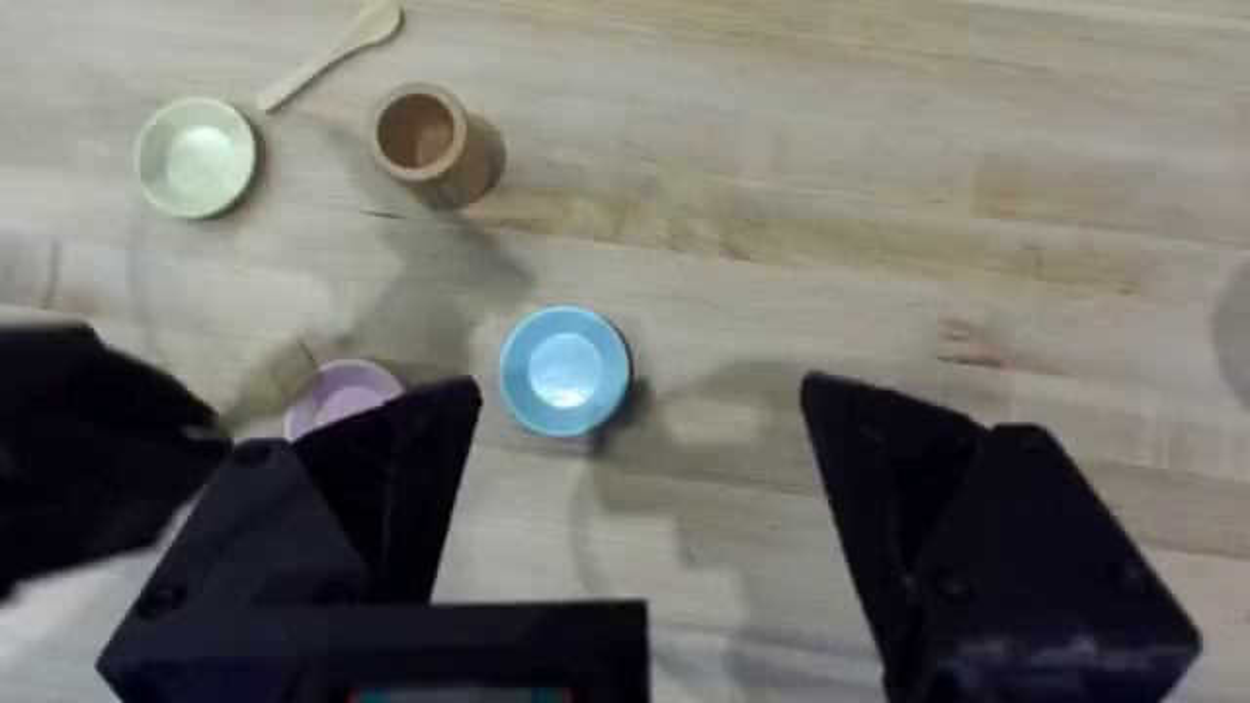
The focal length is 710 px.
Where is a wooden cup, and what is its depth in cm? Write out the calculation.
Position in the image: (436, 147)
Endpoints: (380, 100), (487, 190)
Size in the image = sqrt((487 - 380)**2 + (190 - 100)**2) = 140 px
True size ~ 7.8 cm
Depth = focal length * true size / size in the image = 710 * 7.8 / 140 = 39.6 cm
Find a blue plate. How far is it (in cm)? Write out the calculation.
Position in the image: (567, 372)
Endpoints: (500, 372), (629, 372)
Size in the image = 629 - 500 = 129 px
True size ~ 7.8 cm
Depth = focal length * true size / size in the image = 710 * 7.8 / 129 = 42.9 cm
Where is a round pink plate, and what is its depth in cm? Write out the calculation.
Position in the image: (354, 383)
Endpoints: (288, 411), (386, 371)
Size in the image = sqrt((386 - 288)**2 + (411 - 371)**2) = 106 px
True size ~ 6.3 cm
Depth = focal length * true size / size in the image = 710 * 6.3 / 106 = 42.2 cm
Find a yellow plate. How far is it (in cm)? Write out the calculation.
Position in the image: (198, 139)
Endpoints: (135, 158), (256, 158)
Size in the image = 256 - 135 = 121 px
True size ~ 8.0 cm
Depth = focal length * true size / size in the image = 710 * 8.0 / 121 = 46.9 cm
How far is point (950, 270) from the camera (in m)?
0.430
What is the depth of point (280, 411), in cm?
44.5
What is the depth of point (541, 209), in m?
0.448
